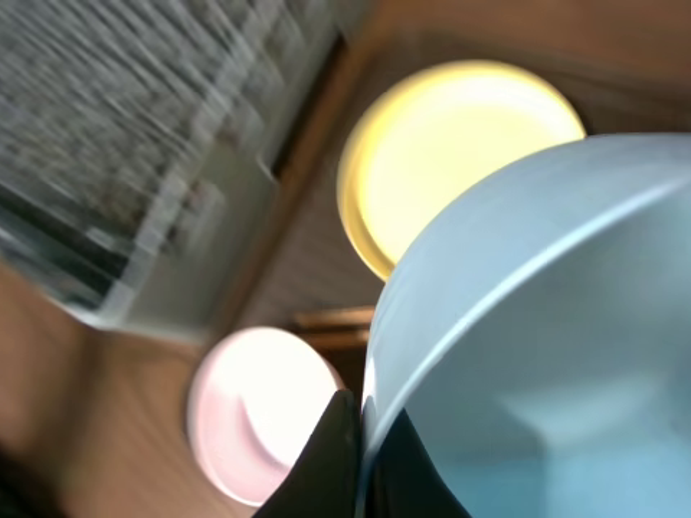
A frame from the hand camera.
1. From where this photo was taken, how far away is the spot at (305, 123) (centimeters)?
43.2 cm
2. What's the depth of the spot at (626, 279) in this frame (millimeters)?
125 mm
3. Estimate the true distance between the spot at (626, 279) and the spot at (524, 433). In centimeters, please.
5.3 cm
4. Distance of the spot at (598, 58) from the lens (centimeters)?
34.6 cm
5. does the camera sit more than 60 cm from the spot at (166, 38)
no
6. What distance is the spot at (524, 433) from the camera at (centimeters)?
13.6 cm
